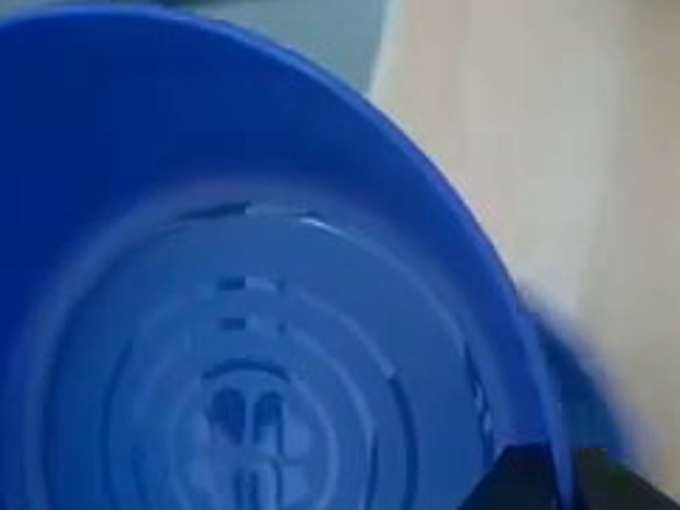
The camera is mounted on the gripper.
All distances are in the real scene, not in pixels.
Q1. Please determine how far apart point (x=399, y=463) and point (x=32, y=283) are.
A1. It comes to 66 millimetres.

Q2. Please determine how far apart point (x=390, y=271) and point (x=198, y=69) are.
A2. It comes to 40 millimetres.

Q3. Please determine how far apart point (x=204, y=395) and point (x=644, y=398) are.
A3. It comes to 141 millimetres.

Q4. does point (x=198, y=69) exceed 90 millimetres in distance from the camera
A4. yes

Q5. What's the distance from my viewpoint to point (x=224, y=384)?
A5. Close to 150 millimetres.

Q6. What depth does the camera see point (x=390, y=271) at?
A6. 141 millimetres.

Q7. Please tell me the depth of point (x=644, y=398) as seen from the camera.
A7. 242 millimetres or so.

